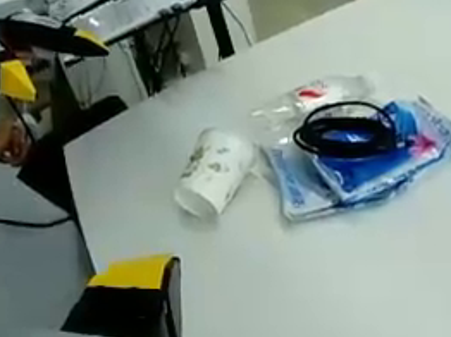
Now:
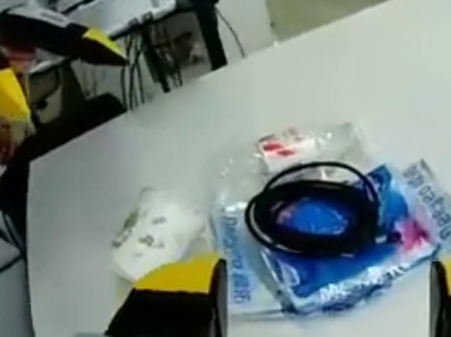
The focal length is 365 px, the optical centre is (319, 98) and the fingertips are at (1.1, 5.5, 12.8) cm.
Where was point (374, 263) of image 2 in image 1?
[398, 164]
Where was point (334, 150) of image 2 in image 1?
[353, 93]
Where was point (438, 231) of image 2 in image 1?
[441, 140]
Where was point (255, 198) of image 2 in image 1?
[297, 130]
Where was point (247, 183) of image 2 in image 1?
[282, 126]
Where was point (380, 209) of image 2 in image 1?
[396, 126]
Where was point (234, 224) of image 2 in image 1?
[281, 153]
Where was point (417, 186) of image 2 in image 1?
[420, 113]
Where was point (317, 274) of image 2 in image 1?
[355, 175]
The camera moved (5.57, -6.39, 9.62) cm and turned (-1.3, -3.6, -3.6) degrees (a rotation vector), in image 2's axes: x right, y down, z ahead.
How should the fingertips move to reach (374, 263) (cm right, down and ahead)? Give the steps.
Same point in image 1: (398, 164)
Lens distortion: too large to triangulate
Depth by eye: about 25.8 cm
Right of the camera: about 4.2 cm
Down from the camera: about 12.8 cm
Offset = (right, down, depth) - fingertips = (4.2, 12.8, 25.8) - (1.1, 5.5, 12.8) = (3.1, 7.3, 13.0) cm
Between the fingers? no
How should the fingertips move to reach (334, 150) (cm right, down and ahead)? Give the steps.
Same point in image 1: (353, 93)
Lens distortion: small
Without the rotation = (353, 93) rotated by (1.3, 3.6, 3.6) degrees = (377, 88)
Shift in y = 88 - 150 = -62 px
Pixels from centre = 88 - 98 = -10 px
Depth = (focal length * move down - pixels from centre * move ahead) / shift = (365 * (-6.39) - (-10) * 9.62) / (-62) = (-2332.35 - (-96.2)) / (-62) = -2236.15 / (-62) = 36.1 cm
Right of the camera = (x - centre x) * depth / focal length = (334 - 319) * 36.1 / 365 = 1.5 cm
Down from the camera = (y - centre y) * depth / focal length = (150 - 98) * 36.1 / 365 = 5.1 cm
Offset = (right, down, depth) - fingertips = (1.5, 5.1, 36.1) - (1.1, 5.5, 12.8) = (0.4, -0.4, 23.3) cm
Between the fingers? no
